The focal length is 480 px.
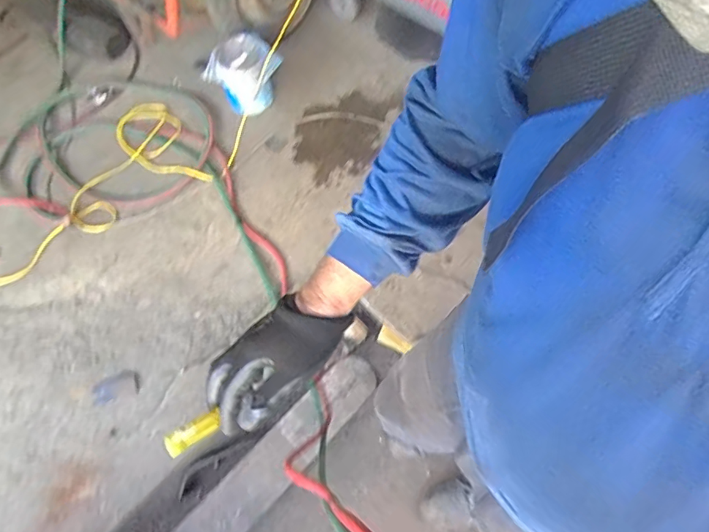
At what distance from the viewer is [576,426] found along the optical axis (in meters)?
0.29

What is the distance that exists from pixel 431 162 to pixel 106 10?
2.17m

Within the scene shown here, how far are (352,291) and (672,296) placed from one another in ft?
0.98

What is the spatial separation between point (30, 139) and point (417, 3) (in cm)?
145.5

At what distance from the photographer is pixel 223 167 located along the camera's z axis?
1.67 m

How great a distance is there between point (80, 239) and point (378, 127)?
1.06 m

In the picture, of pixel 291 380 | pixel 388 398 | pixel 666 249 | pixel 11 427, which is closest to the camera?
pixel 666 249

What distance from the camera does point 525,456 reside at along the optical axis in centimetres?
34.6

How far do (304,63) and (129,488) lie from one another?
1.53m

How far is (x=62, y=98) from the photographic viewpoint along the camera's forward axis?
185.7cm

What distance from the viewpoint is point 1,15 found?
6.523 ft

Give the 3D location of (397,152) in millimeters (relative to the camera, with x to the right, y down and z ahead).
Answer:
(40, -106, 449)

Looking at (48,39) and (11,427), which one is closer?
(11,427)

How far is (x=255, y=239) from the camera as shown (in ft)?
4.96

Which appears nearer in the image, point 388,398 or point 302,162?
point 388,398

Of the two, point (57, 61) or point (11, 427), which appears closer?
point (11, 427)

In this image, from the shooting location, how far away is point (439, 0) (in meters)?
1.60

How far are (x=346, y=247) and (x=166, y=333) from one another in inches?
42.69

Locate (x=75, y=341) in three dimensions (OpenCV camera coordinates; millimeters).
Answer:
(-805, 216, 1391)

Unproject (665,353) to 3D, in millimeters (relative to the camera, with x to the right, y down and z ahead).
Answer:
(141, 40, 219)

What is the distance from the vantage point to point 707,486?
0.759ft

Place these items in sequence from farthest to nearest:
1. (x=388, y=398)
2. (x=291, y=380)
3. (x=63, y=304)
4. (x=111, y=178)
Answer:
1. (x=111, y=178)
2. (x=63, y=304)
3. (x=388, y=398)
4. (x=291, y=380)

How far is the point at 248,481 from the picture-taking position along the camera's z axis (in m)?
1.20
